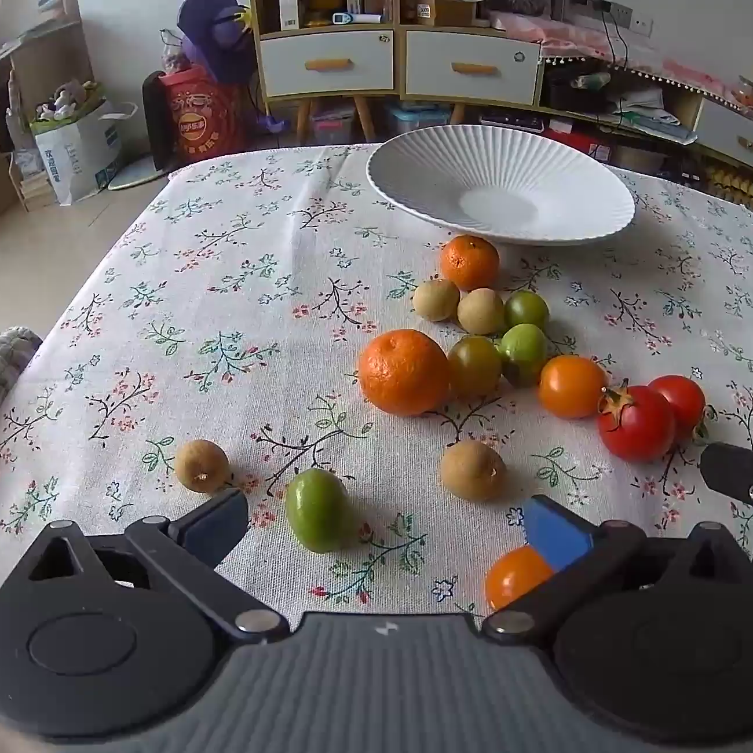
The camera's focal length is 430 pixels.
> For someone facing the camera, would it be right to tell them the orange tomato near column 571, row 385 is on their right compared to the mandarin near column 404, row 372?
no
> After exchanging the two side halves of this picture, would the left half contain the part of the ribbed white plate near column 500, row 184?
yes
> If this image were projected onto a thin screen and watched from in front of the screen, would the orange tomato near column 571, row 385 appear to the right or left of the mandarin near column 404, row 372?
right
